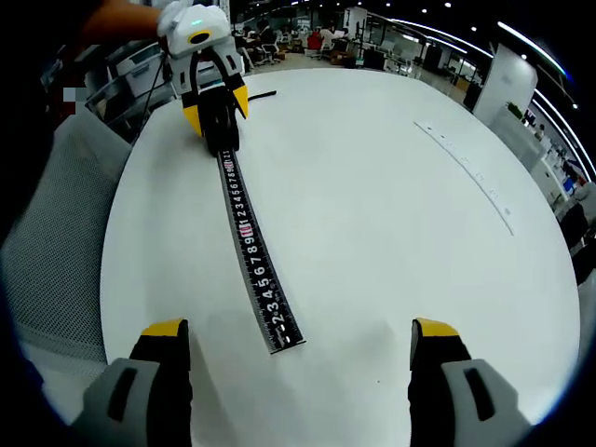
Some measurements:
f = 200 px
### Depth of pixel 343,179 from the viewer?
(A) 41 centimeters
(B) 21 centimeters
(B) 21 centimeters

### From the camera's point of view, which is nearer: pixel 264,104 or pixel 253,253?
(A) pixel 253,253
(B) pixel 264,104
(A) pixel 253,253

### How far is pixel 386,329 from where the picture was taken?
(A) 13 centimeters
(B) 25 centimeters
(A) 13 centimeters

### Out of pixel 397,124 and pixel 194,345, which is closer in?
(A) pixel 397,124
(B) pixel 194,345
(B) pixel 194,345

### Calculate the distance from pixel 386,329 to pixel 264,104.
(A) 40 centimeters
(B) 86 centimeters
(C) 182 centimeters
(A) 40 centimeters

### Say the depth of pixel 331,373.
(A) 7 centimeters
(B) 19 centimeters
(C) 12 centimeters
(C) 12 centimeters

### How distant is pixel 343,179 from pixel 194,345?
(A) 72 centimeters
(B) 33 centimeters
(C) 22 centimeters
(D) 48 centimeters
(C) 22 centimeters

